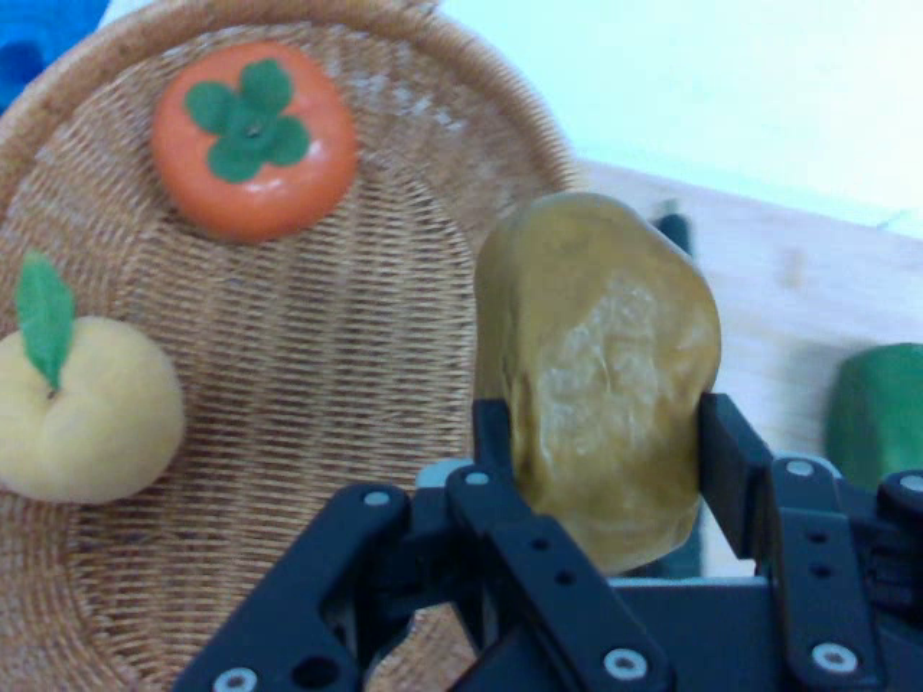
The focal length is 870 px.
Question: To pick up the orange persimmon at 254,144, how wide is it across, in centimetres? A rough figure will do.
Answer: Approximately 9 centimetres

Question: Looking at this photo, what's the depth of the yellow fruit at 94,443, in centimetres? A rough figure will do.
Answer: Approximately 34 centimetres

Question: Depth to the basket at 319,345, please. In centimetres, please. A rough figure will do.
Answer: Approximately 42 centimetres

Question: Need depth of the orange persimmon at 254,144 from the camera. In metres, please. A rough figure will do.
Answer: Approximately 0.38 metres

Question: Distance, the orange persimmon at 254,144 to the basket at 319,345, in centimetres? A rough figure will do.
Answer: Approximately 10 centimetres

